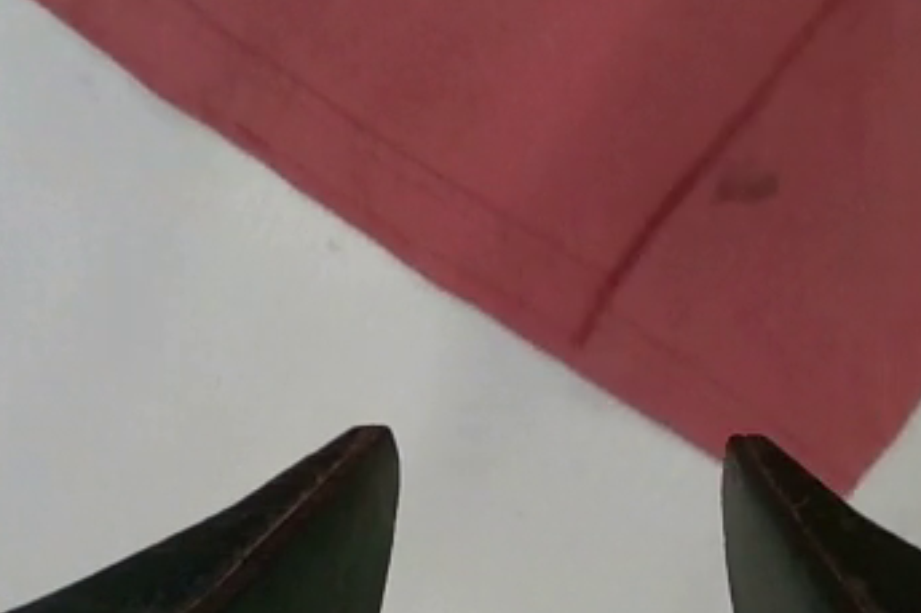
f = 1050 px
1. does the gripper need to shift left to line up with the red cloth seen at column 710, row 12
No.
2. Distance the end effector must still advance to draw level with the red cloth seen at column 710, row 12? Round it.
About 0.17 m.
